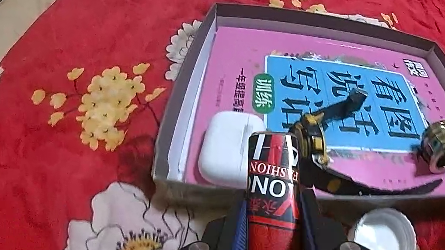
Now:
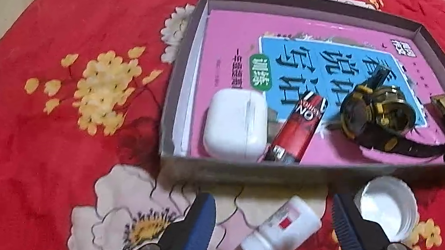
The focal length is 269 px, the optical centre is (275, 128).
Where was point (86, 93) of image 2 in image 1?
[90, 108]
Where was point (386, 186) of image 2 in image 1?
[385, 218]
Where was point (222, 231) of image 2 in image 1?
out of view
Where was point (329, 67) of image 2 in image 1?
[335, 88]
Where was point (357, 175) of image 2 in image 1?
[356, 206]
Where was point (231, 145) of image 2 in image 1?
[225, 170]
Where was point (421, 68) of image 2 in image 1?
[433, 90]
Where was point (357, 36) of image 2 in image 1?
[368, 56]
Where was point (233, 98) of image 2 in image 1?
[231, 121]
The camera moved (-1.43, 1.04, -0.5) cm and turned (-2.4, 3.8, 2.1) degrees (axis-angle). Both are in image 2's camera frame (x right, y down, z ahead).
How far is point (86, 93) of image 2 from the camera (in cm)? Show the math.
Match in image 1: (90, 108)
Lens distortion: too large to triangulate
Depth by eye ≈ 19.4 cm
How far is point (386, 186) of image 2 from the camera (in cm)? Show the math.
Match in image 1: (385, 218)
Lens distortion: too large to triangulate
Depth by eye ≈ 18.9 cm
